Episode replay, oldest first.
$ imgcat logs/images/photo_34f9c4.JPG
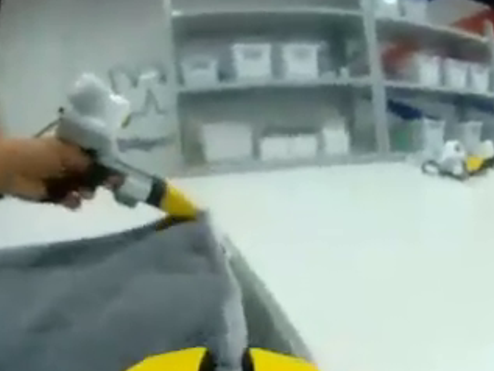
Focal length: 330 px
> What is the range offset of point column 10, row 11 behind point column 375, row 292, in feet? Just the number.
6.5
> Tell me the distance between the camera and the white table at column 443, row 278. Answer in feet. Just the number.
0.8
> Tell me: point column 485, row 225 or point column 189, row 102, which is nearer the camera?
point column 485, row 225
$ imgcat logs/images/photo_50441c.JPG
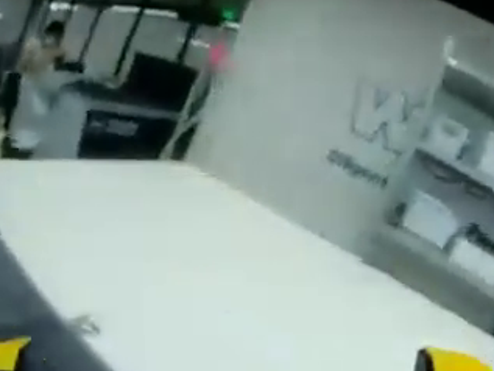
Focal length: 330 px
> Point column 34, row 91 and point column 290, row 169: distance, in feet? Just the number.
7.1
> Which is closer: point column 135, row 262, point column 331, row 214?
point column 135, row 262
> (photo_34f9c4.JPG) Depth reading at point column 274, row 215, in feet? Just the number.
1.6
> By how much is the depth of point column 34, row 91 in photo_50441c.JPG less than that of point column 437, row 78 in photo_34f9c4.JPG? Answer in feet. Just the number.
1.4
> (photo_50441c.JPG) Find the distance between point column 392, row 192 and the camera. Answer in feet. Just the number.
6.7
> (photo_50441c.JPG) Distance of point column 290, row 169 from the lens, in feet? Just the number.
8.6
